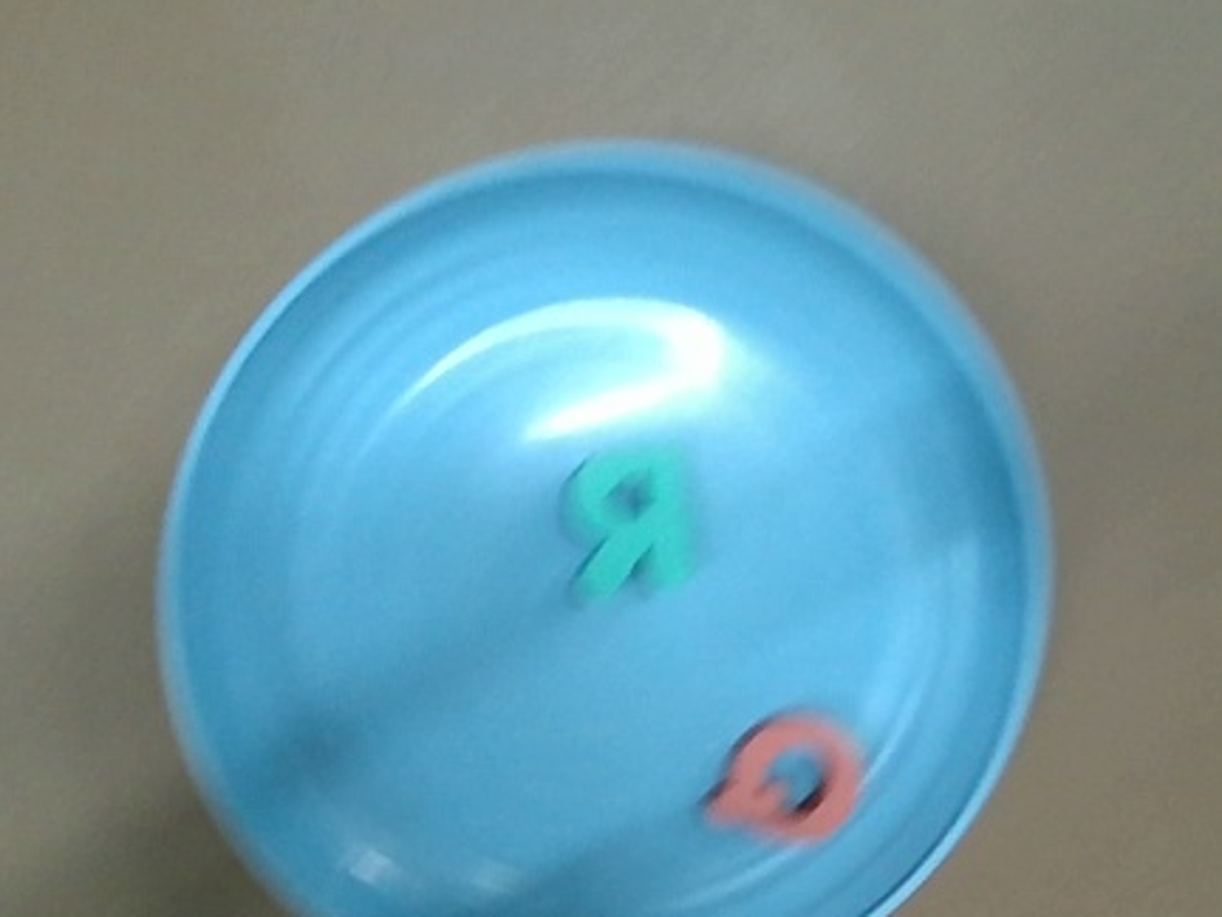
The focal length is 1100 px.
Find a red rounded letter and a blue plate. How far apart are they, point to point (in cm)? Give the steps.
Red rounded letter: at (787, 776), depth ≈ 27.4 cm
Blue plate: at (338, 437), depth ≈ 24.4 cm
Difference across the image ≈ 13.1 cm
Depth difference = 27.4 - 24.4 = 3.0 cm
Total distance = sqrt(difference across the image^2 + depth difference^2) = sqrt(13.1^2 + 3.0^2) = 13.4 cm
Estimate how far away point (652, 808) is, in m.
0.271
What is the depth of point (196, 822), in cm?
26.1
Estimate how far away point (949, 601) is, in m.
0.269
